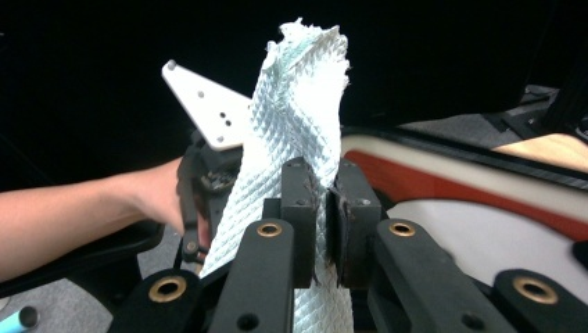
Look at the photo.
(1) how far away is pixel (301, 196) from the camera in this shot
In mm, please. No need to be exact.
Solution: About 80 millimeters
(2) how far away is the cloth at pixel (294, 139) from the camera in this shot
In mm, please. No need to be exact.
Solution: About 100 millimeters
(3) how far away is pixel (323, 192) from the camera in this shot
In mm, please. No need to be exact.
Solution: About 92 millimeters
(4) how far away is pixel (205, 104) from the camera in this shot
In mm, please. No need to be exact.
Solution: About 194 millimeters
(5) how far away is pixel (542, 24) from the camera in this shot
In mm, please. No need to be exact.
Solution: About 1004 millimeters
(6) how far away is pixel (352, 24) from the camera in this shot
In mm, please. No need to be exact.
Solution: About 958 millimeters
